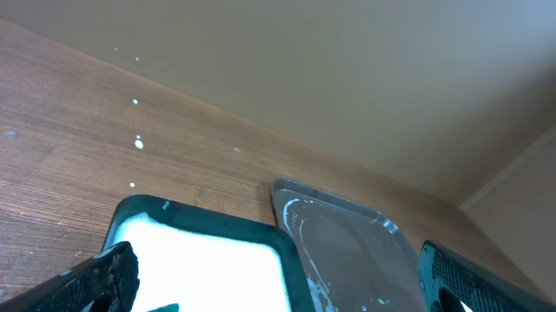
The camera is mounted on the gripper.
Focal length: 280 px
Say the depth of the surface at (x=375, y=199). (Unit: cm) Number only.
65.2
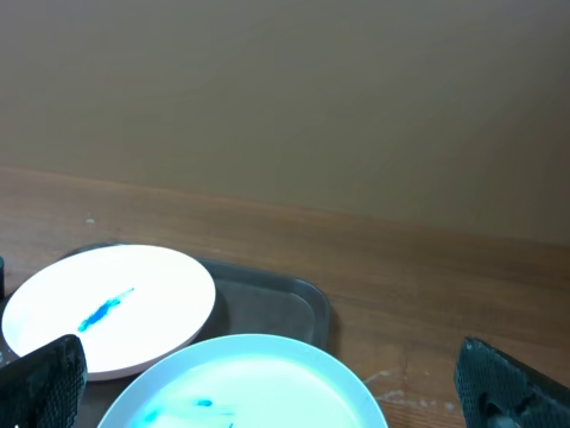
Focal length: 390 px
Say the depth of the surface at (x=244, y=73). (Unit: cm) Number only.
55.4
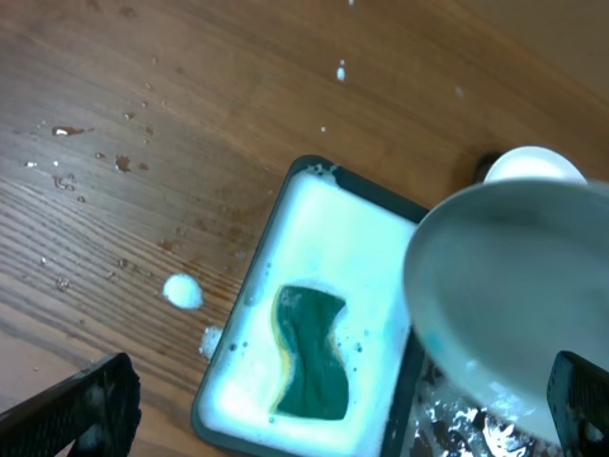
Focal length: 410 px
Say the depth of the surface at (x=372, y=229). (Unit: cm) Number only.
44.2
